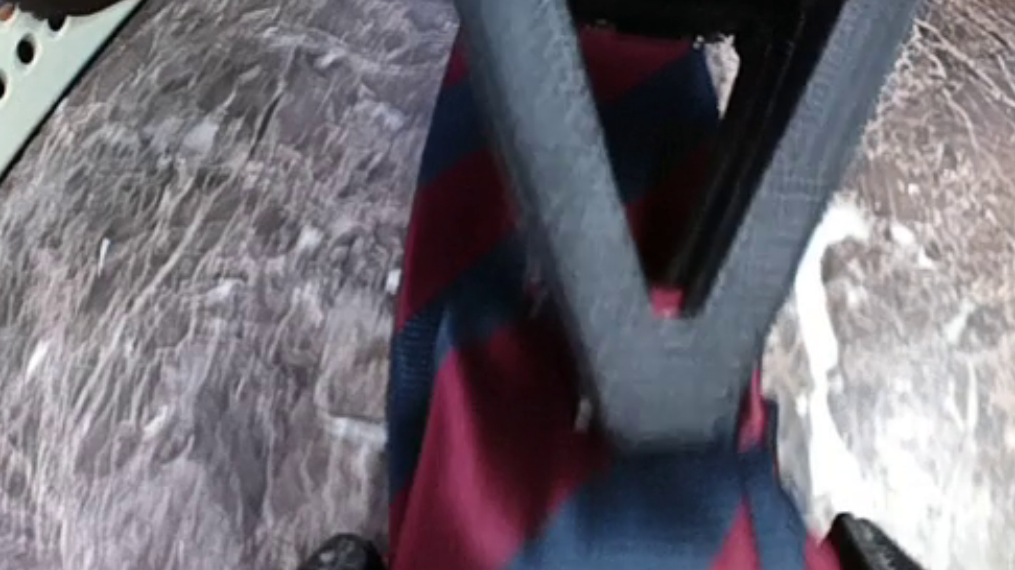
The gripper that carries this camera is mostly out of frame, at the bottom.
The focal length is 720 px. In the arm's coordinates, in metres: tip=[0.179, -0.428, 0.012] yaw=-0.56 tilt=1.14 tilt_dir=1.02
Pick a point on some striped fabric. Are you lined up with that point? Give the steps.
Striped fabric: at (560, 560)
Going straight down, the gripper lands at: (604, 568)
Error right in the picture ≈ -0.004 m
Error up in the picture ≈ -0.004 m
Picture right, in the arm's axes = (cos(yaw), sin(yaw)) = (cos(-0.56), sin(-0.56)) = (0.847, -0.531)
Picture up, in the arm's axes = (-sin(yaw), cos(yaw)) = (0.531, 0.847)
Move = error right · picture right + error up · picture up = -0.004 · (0.847, -0.531) + (-0.004) · (0.531, 0.847) = (-0.006, -0.001) m
New position = tip + move = (0.179, -0.428) + (-0.006, -0.001) = (0.173, -0.429) m
Distance to move = √((-0.006)² + (-0.001)²) = 0.006 m
Lined up (within 0.02 m)? 0.006 < 0.02, so yes
